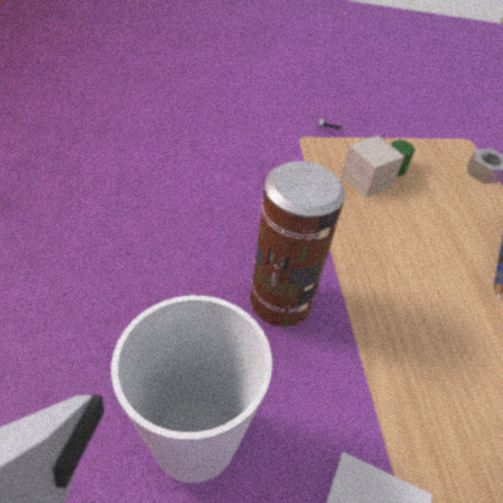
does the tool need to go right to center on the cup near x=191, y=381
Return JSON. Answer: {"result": false}
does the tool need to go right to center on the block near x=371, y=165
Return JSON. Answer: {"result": true}
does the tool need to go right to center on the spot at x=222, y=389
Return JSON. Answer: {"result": false}
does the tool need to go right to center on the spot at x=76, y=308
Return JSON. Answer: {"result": false}
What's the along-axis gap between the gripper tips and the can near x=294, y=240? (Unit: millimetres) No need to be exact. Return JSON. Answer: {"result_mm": 208}
